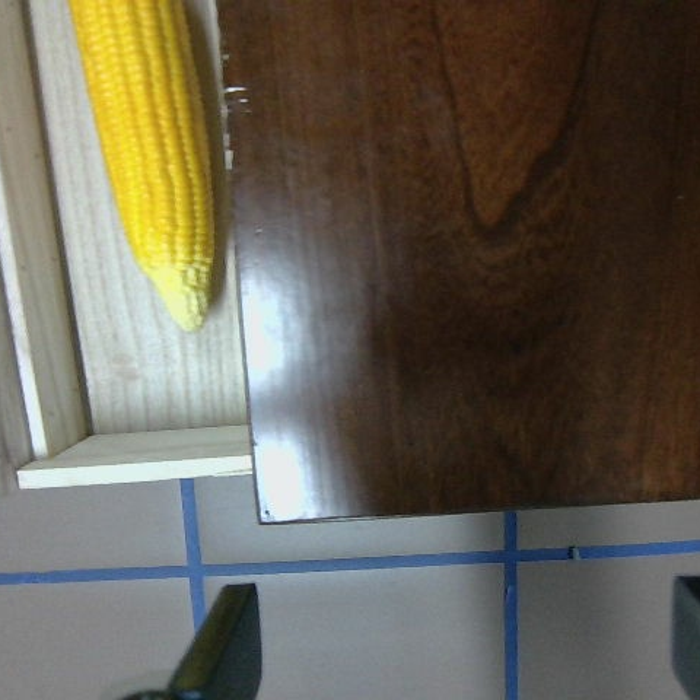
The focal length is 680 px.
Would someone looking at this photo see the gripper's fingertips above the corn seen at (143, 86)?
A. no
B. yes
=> A
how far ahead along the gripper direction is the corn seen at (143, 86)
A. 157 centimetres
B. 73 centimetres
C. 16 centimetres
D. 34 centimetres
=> C
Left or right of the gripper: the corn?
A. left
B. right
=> A
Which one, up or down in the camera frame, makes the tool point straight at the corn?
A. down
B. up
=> B
